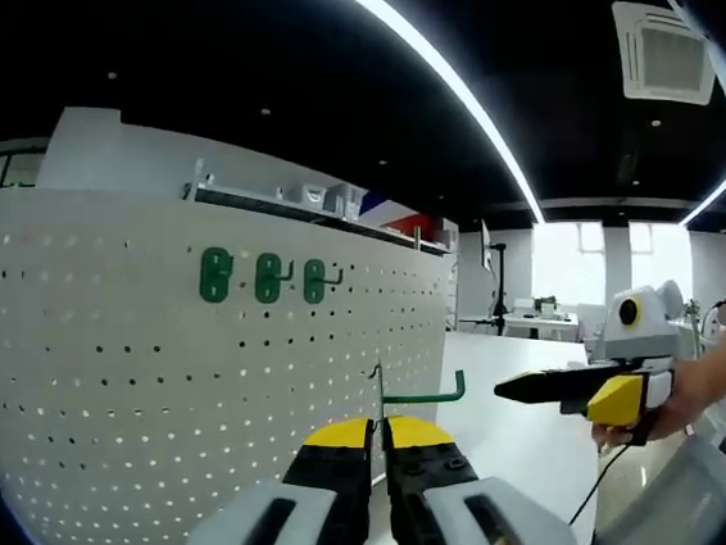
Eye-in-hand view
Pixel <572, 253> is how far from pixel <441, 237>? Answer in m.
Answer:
~2.89 m
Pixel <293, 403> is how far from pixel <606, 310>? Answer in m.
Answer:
~6.00 m
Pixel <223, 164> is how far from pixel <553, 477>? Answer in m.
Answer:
~3.15 m
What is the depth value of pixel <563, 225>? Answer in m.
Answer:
~4.50 m
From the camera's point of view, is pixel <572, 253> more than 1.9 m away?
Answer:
yes
